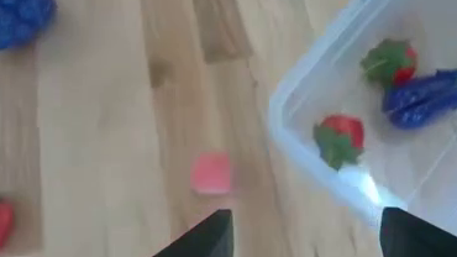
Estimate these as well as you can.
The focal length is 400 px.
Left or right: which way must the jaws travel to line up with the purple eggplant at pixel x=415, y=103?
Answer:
Right.
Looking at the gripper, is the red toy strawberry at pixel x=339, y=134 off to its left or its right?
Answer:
Right.
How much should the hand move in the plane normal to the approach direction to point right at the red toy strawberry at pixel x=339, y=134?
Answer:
34 mm right; 27 mm down.
